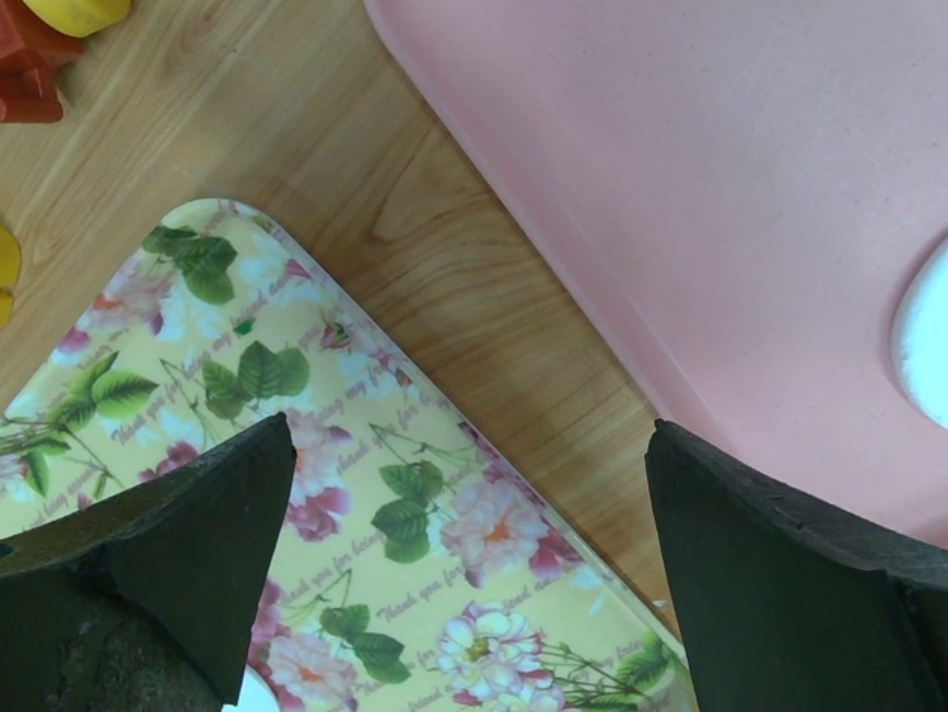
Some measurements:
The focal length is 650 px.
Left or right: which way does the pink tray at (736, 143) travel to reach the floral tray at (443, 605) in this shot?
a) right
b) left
b
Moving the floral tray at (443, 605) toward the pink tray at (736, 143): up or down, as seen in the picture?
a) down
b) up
b
